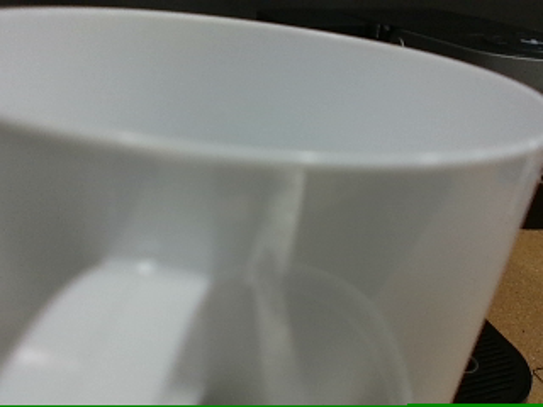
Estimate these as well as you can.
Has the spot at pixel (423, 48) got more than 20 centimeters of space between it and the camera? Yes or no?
yes

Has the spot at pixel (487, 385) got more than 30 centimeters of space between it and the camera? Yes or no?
yes

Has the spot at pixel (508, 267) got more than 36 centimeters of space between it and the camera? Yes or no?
yes

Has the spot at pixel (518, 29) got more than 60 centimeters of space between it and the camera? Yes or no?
no

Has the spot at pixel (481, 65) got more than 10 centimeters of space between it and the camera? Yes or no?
yes

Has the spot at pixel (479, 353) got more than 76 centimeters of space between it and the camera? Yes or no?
no

